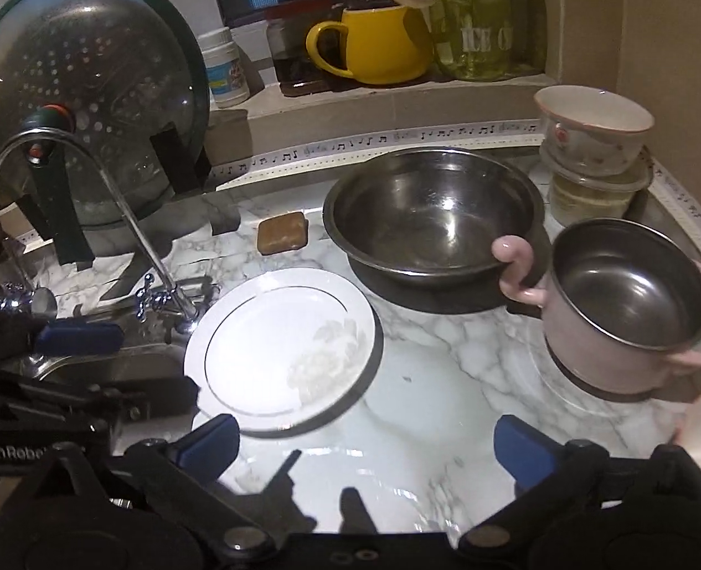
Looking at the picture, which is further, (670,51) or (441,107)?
(441,107)

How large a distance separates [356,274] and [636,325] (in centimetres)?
23.9

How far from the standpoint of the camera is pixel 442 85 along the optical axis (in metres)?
0.375

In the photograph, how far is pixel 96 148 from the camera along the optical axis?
0.376 meters

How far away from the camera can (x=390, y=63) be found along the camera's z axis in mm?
361

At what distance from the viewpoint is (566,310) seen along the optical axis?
0.736ft

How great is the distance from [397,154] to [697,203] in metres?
0.300

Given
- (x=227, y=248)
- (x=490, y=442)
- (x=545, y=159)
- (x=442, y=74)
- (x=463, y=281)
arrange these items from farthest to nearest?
(x=227, y=248), (x=442, y=74), (x=545, y=159), (x=463, y=281), (x=490, y=442)

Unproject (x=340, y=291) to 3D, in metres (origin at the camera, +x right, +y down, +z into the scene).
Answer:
(-0.008, 0.005, 0.341)

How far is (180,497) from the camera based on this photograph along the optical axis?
0.209ft

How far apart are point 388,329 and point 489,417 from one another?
10.6 cm

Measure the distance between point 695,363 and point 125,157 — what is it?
0.530 meters

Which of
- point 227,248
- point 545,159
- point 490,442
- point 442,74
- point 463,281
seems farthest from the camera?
point 227,248

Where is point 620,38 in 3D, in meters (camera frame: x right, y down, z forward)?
(0.278, -0.271, 0.309)

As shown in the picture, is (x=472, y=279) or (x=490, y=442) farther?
(x=472, y=279)

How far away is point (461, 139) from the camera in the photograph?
412mm

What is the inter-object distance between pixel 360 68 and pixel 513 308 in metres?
0.270

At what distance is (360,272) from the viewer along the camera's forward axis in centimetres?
37.2

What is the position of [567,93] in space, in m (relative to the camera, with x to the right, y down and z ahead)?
(0.209, -0.194, 0.334)

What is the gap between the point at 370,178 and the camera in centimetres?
40.2

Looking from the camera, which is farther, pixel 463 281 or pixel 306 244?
pixel 306 244

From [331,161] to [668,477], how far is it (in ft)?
1.330

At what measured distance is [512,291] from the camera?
11.27 inches
